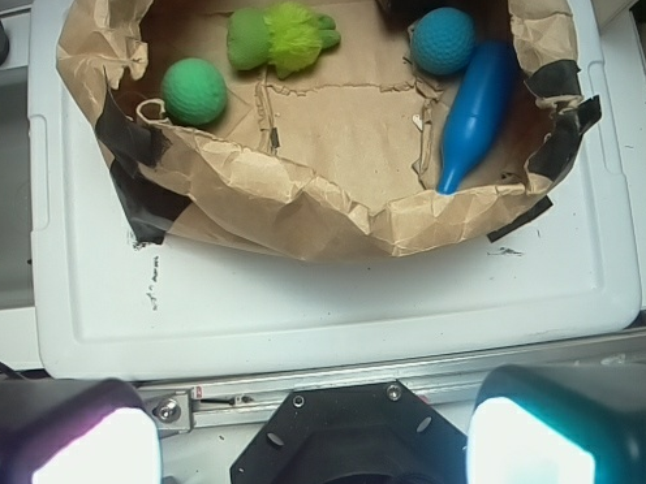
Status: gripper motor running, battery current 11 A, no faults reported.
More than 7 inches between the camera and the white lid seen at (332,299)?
yes
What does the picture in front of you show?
An open brown paper bag with black tape on it sits on a white plastic surface, holding two textured balls, a fuzzy green toy and a blue bowling-pin-shaped object.
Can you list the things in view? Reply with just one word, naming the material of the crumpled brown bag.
Paper
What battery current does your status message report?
The battery current is 11 A.
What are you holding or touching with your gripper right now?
Nothing, the gripper is empty.
